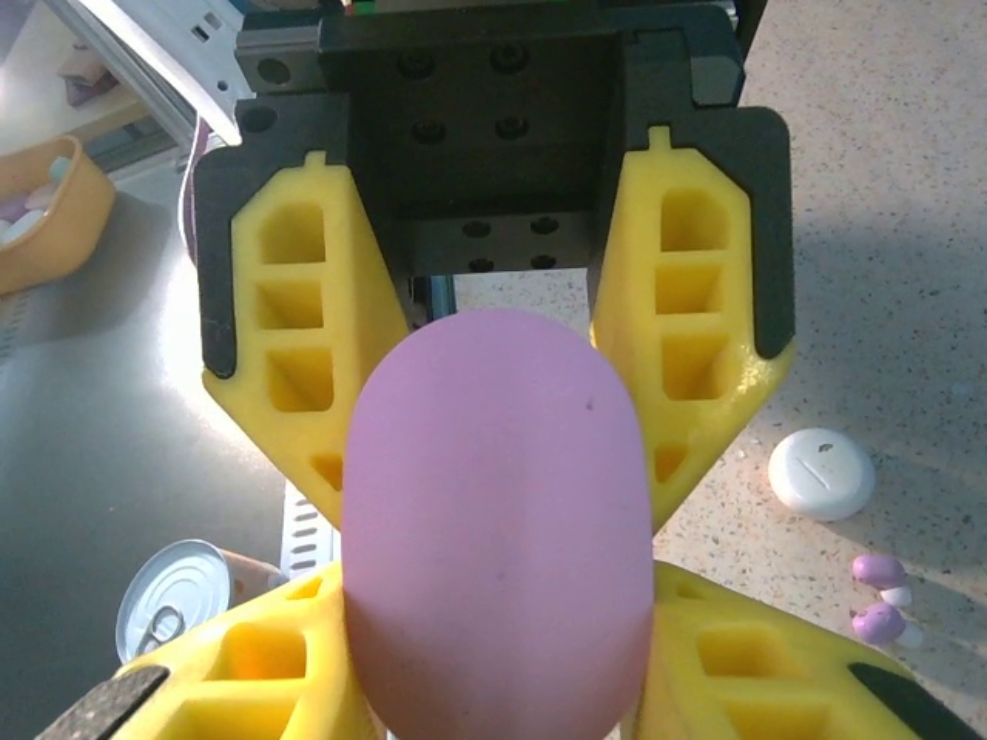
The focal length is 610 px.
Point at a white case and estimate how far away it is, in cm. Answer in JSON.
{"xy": [822, 472], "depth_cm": 30.7}
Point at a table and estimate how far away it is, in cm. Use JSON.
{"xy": [926, 232], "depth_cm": 37.5}
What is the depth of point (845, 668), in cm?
6.1
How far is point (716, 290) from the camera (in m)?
0.094
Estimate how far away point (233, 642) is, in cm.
6.8
